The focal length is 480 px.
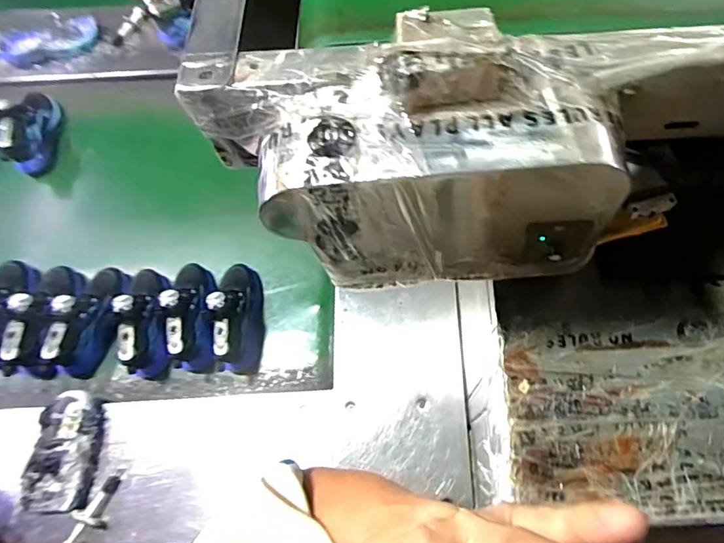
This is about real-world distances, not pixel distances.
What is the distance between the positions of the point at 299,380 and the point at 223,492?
0.758 feet

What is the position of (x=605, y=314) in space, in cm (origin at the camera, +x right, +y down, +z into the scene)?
(26.5, 4.7, 49.1)

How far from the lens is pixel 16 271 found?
3.423 feet

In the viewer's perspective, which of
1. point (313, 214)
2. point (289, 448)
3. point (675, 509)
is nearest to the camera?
point (313, 214)

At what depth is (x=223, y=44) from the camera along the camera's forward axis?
375 mm

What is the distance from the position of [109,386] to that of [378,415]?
0.510 meters

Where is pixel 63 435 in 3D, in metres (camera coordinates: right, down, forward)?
(-0.514, 0.286, 0.923)

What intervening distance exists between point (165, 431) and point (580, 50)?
91.7 centimetres

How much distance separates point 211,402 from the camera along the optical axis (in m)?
0.953

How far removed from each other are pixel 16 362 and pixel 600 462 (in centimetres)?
98.2

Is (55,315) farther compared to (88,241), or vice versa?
(88,241)

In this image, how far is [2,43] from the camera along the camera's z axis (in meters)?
1.279

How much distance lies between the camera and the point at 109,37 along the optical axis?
127.2 cm

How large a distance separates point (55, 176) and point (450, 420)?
1025 millimetres

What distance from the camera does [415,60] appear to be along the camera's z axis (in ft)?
1.037

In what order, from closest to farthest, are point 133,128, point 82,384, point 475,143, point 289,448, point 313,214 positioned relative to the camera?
point 475,143, point 313,214, point 289,448, point 82,384, point 133,128

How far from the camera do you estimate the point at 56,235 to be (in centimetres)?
129.0

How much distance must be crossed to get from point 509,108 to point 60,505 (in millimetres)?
965

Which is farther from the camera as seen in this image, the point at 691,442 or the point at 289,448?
the point at 289,448

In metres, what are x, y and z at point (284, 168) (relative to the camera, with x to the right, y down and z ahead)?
(-0.052, -0.072, 0.344)

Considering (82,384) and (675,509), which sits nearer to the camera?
(675,509)

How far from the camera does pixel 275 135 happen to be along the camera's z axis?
0.362 meters

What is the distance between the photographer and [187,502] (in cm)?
90.8
